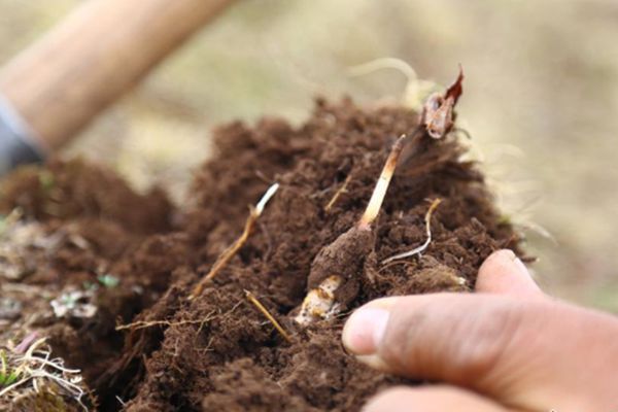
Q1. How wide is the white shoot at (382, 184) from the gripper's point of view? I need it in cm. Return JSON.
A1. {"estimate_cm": 0.3}

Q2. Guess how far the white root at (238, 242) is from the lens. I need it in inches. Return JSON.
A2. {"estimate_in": 11.4}

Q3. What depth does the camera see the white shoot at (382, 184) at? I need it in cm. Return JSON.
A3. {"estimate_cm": 26.8}

